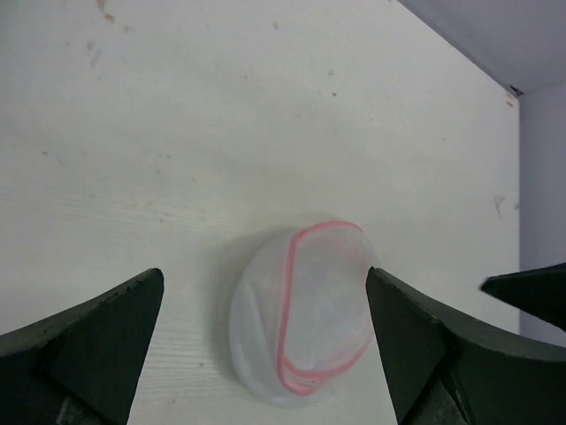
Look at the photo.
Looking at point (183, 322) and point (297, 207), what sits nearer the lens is point (183, 322).
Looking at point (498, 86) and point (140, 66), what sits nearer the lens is point (140, 66).
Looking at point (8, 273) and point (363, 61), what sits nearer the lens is point (8, 273).
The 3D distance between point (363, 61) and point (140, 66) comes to 0.305m.
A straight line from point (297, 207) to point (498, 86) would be 0.592m long.
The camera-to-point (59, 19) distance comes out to 0.277m.
